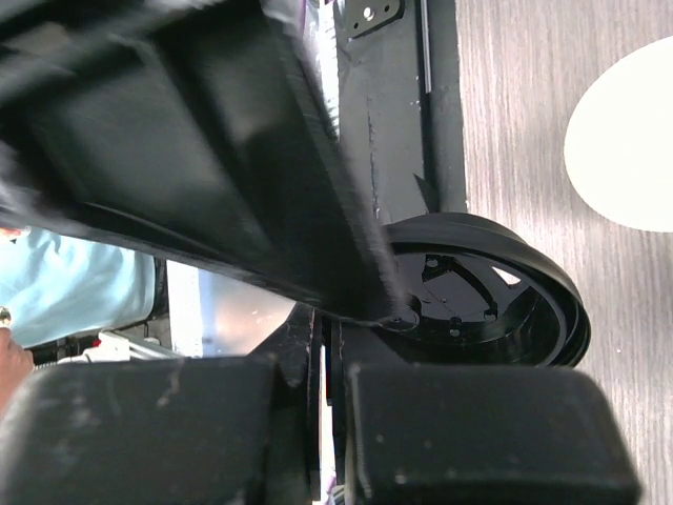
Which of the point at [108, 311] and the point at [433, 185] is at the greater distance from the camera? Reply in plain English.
The point at [108, 311] is further away.
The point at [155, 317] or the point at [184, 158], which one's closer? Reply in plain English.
The point at [184, 158].
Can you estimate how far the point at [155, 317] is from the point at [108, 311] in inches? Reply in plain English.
Close to 5.2 inches.
